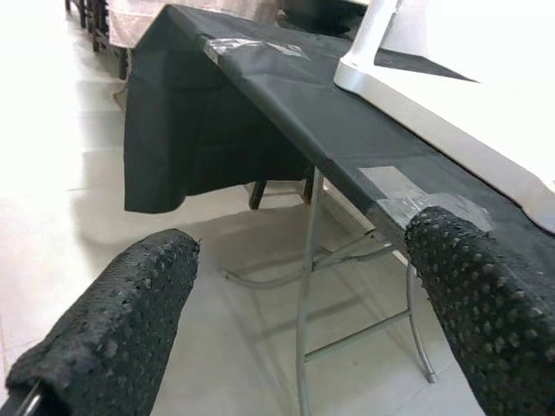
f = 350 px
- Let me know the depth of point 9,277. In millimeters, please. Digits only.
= 906
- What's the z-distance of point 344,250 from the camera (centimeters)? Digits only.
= 68.0
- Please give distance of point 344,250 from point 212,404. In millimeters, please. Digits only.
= 461
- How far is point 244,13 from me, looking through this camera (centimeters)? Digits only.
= 129.9
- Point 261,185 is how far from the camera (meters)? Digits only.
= 1.352
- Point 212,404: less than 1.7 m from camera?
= Yes
